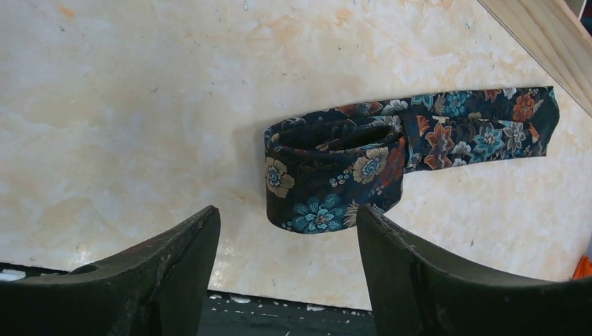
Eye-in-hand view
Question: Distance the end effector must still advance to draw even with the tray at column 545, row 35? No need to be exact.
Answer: 20 centimeters

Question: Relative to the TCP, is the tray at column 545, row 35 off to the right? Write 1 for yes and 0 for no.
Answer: 1

